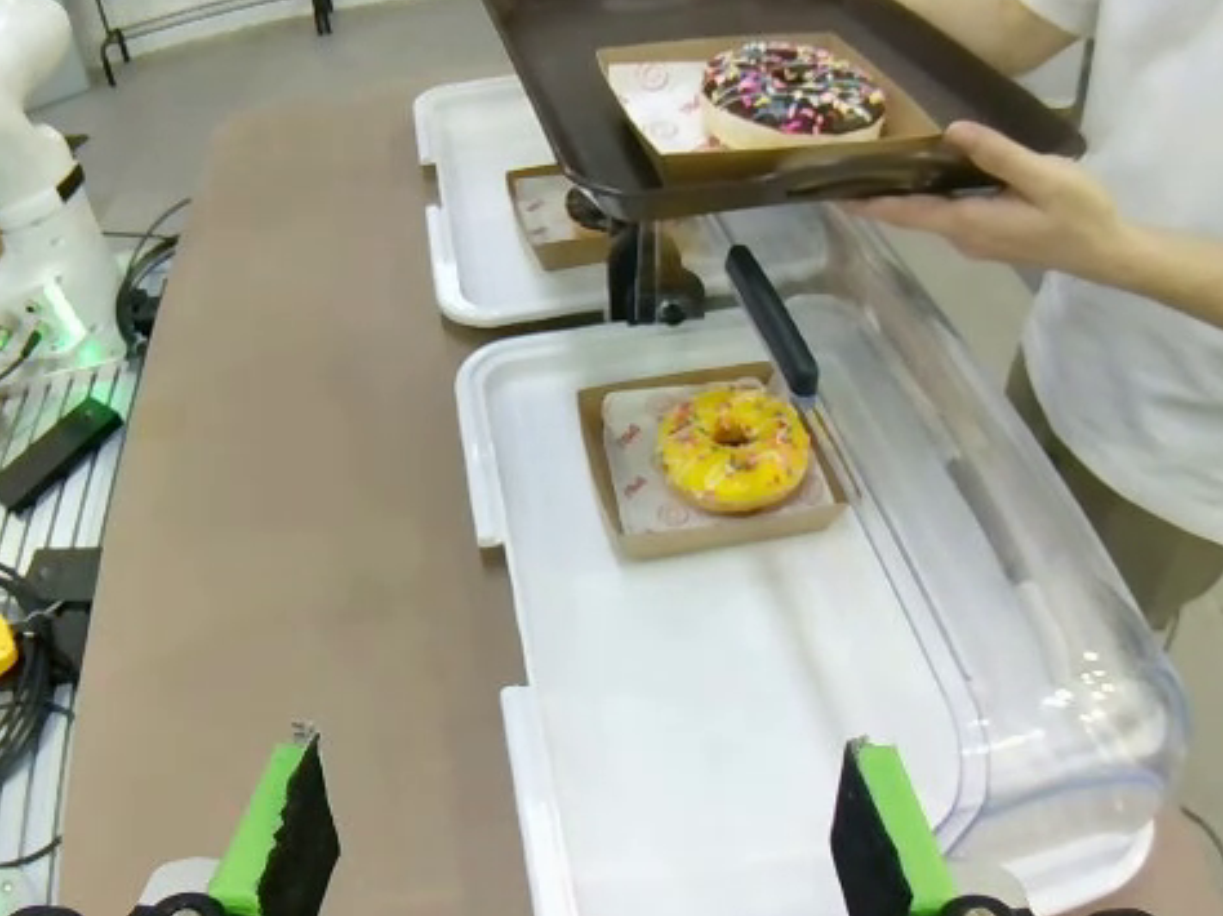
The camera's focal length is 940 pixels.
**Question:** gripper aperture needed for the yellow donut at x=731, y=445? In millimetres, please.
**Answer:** Looks like 91 mm.

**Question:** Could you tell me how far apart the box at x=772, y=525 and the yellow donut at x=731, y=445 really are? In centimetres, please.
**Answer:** ~6.1 cm

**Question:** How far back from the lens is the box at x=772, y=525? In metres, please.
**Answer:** Around 0.531 m.

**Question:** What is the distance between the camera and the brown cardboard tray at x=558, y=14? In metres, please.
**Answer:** The brown cardboard tray at x=558, y=14 sits about 0.640 m away.

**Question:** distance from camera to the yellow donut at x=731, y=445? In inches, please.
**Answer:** It's about 22.2 in away.

